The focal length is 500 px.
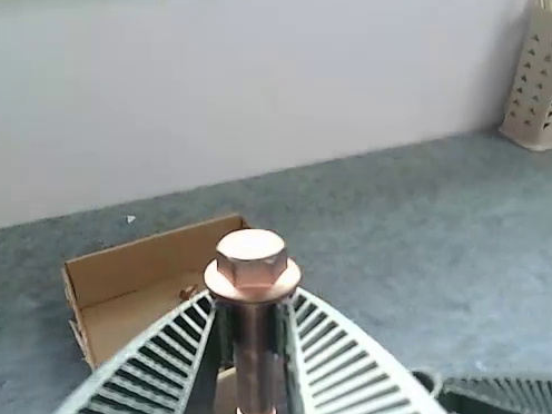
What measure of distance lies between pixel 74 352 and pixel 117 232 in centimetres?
14.5

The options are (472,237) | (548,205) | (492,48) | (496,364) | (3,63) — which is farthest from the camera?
(492,48)

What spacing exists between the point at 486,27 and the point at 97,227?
492mm

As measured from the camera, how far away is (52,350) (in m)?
0.381

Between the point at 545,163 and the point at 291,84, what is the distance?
0.332m

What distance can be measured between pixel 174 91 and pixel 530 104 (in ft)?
1.417

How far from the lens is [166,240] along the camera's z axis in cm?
41.6

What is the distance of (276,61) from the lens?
1.698 ft

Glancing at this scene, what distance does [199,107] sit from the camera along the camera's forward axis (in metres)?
0.512

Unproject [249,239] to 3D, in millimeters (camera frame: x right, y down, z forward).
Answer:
(-6, 8, 123)

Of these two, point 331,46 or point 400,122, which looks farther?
point 400,122

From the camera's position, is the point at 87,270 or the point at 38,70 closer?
the point at 87,270

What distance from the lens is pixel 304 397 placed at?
0.086 metres

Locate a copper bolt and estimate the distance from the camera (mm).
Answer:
(252, 276), 114 mm

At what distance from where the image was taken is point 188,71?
0.486 meters

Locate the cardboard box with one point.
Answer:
[144,266]

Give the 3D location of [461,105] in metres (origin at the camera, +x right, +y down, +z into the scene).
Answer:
(0.235, -0.129, 0.653)

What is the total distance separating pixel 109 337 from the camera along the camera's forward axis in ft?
1.275

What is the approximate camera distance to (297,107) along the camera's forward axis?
0.558 meters
